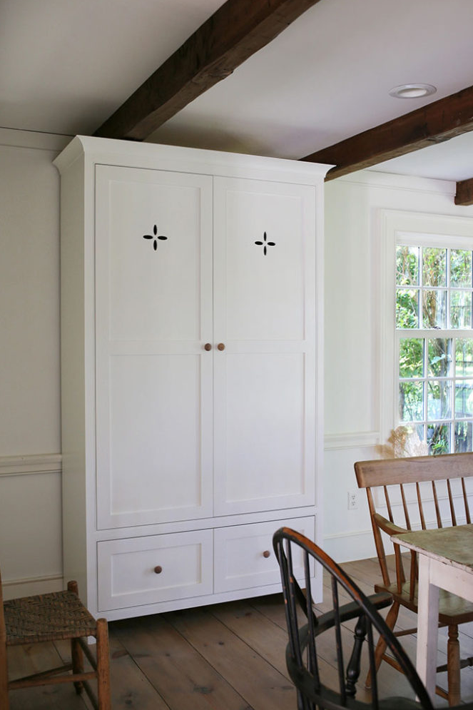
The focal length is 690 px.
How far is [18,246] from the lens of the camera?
334cm

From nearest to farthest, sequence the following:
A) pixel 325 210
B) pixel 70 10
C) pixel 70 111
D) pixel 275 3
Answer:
pixel 275 3, pixel 70 10, pixel 70 111, pixel 325 210

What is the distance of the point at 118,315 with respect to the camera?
305 cm

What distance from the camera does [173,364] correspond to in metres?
3.17

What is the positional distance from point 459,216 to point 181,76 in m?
2.72

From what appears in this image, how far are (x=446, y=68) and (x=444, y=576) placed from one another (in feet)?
6.00

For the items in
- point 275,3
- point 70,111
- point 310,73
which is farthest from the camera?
point 70,111

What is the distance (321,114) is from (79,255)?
4.14 feet

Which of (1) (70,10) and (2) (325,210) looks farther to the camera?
(2) (325,210)

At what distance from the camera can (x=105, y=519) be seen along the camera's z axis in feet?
9.96

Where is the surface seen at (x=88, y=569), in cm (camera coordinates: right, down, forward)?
(-64, 93, 300)

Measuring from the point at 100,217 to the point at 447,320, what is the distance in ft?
8.51

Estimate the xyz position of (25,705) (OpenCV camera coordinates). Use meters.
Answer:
(-0.78, 1.29, 2.54)

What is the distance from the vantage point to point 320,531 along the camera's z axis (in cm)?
350

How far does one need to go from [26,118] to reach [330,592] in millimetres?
2776

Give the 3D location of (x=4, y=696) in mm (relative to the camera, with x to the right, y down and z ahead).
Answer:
(-701, 1033, 2081)

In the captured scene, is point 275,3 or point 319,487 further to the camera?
point 319,487

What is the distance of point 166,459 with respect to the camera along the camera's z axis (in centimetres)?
315

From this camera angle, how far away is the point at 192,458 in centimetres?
320

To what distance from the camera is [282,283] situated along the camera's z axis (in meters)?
3.40

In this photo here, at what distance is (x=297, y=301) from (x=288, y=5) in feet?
5.94

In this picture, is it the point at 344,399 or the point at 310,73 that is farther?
the point at 344,399

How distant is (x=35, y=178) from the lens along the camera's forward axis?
3.36 meters
